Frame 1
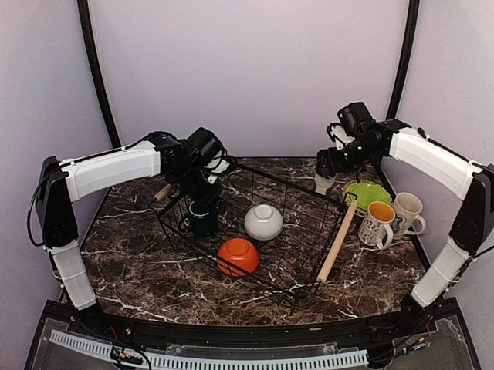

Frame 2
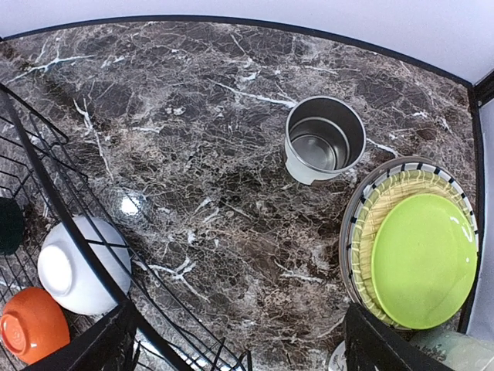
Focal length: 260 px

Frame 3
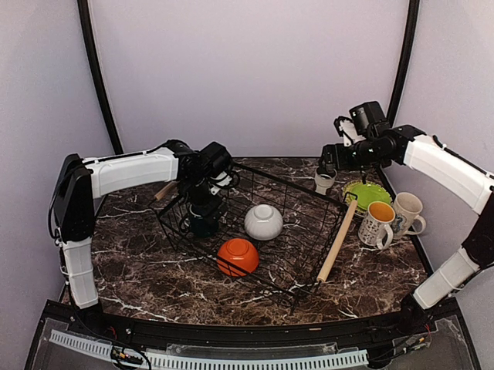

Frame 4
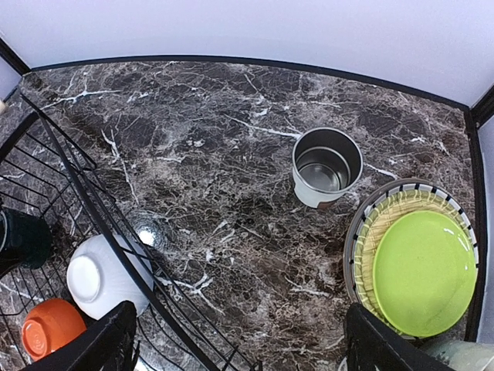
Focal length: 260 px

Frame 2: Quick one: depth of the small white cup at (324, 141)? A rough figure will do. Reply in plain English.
Looking through the camera, the small white cup at (324, 141) is about 12 inches away.
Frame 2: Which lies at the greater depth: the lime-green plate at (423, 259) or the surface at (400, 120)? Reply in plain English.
From the camera's viewpoint, the farther of the lime-green plate at (423, 259) and the surface at (400, 120) is the surface at (400, 120).
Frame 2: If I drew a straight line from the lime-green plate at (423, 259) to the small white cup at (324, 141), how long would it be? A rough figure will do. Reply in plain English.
The small white cup at (324, 141) lies at a distance from the lime-green plate at (423, 259) of about 7 inches.
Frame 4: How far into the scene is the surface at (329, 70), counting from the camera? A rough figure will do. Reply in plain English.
The surface at (329, 70) sits 16 inches from the camera.
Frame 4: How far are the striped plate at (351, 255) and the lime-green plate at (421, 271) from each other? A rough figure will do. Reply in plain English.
Between the striped plate at (351, 255) and the lime-green plate at (421, 271), the distance is 4 inches.
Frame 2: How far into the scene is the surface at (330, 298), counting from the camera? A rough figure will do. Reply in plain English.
The surface at (330, 298) lies at roughly 11 inches from the camera.
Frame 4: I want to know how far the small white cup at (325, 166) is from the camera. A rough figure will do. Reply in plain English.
The depth of the small white cup at (325, 166) is 14 inches.
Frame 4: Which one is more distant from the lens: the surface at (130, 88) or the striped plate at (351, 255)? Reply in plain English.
Of the two, the surface at (130, 88) and the striped plate at (351, 255), the farther is the surface at (130, 88).
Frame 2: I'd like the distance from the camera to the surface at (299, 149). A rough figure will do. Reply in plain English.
Judging by eye, the surface at (299, 149) is 12 inches from the camera.
